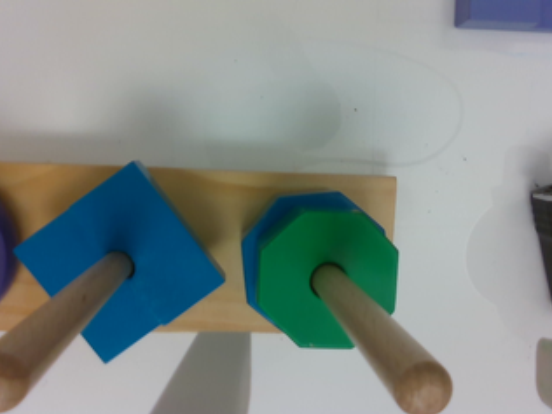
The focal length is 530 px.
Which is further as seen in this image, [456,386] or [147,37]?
[456,386]

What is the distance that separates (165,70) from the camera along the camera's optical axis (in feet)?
0.954

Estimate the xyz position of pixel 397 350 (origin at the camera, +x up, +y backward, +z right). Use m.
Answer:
(-0.035, -0.132, 0.030)

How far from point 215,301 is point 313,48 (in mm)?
148

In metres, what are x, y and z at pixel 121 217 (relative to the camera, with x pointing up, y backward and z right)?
(-0.005, -0.241, -0.069)

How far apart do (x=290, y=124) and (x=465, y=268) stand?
131 mm

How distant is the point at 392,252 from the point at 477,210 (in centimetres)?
12.0

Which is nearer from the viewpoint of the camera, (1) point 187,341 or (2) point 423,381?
(2) point 423,381

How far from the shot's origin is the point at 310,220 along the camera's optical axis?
8.21 inches

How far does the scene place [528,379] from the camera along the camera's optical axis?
32.0 centimetres

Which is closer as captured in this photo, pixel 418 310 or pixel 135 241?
pixel 135 241

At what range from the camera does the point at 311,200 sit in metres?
0.250

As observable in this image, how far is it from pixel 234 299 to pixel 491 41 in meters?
0.202

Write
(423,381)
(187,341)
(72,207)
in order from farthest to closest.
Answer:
(187,341) > (72,207) > (423,381)

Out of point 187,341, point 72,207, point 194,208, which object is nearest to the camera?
point 72,207

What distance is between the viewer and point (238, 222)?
0.283 metres

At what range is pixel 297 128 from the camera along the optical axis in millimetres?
299

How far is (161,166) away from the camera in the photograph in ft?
0.968

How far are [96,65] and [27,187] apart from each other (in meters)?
0.074

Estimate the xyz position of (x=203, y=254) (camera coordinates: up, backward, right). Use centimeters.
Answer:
(-2.2, -24.7, -3.3)

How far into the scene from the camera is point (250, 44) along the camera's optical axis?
0.293m

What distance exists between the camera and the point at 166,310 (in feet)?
0.819
